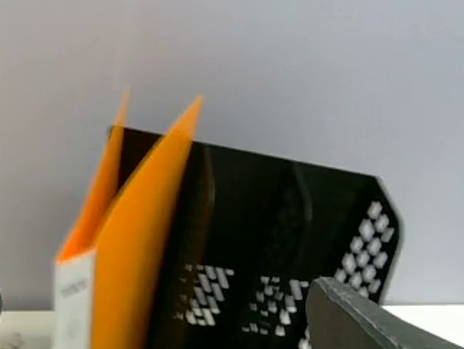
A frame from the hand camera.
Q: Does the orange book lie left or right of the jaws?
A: left
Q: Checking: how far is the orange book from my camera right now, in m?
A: ~0.318 meters
